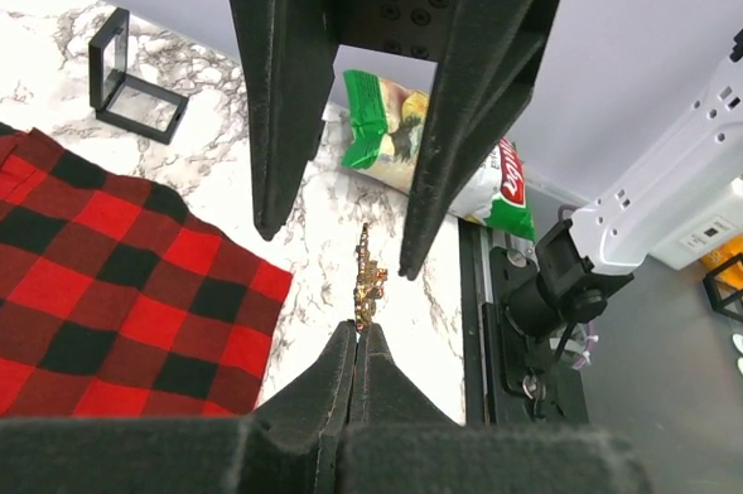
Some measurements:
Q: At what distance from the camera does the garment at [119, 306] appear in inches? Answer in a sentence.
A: Seen from the camera, the garment lies at a depth of 14.9 in.
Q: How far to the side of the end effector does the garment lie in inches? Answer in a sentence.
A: Lining my fingers up with the garment takes a sideways move of 7.7 in to the left.
